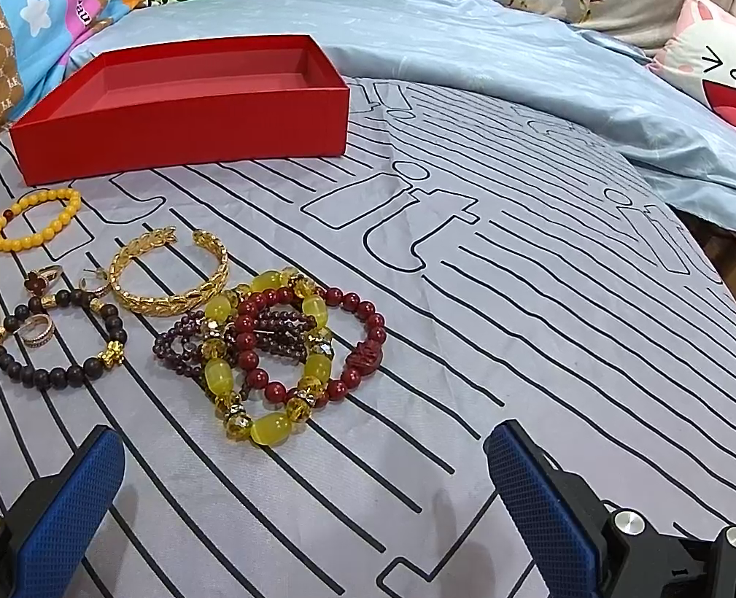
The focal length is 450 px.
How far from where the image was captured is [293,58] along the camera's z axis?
1.442ft

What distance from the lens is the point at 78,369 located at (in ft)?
0.491

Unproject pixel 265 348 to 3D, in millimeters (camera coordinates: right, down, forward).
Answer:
(-39, 19, 171)

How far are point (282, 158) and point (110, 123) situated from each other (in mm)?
120

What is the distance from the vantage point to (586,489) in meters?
0.082

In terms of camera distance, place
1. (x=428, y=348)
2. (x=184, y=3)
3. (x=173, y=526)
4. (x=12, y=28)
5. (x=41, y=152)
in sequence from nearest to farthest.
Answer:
(x=173, y=526) < (x=428, y=348) < (x=41, y=152) < (x=12, y=28) < (x=184, y=3)

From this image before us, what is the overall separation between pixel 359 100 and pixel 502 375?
32.0 centimetres

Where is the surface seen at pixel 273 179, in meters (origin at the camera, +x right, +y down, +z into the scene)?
(-0.059, -0.076, 0.275)

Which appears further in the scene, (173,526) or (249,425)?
(249,425)

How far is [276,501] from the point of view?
0.131 metres

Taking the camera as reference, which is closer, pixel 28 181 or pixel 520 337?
pixel 520 337

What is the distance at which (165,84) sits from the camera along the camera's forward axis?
0.421 meters

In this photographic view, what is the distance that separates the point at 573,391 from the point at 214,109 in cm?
25.4

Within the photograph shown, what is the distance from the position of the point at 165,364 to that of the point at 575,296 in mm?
200

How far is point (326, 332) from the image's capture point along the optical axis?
7.05 inches

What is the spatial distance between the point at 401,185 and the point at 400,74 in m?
0.258

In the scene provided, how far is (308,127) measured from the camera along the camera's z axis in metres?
0.284

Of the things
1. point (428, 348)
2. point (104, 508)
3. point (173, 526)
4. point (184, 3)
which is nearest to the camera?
point (104, 508)

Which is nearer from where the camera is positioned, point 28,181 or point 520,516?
point 520,516

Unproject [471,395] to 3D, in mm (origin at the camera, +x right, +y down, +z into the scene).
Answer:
(41, 37, 170)

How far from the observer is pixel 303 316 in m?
0.174

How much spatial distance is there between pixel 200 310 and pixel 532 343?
14.8 centimetres

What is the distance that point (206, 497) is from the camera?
0.128 meters
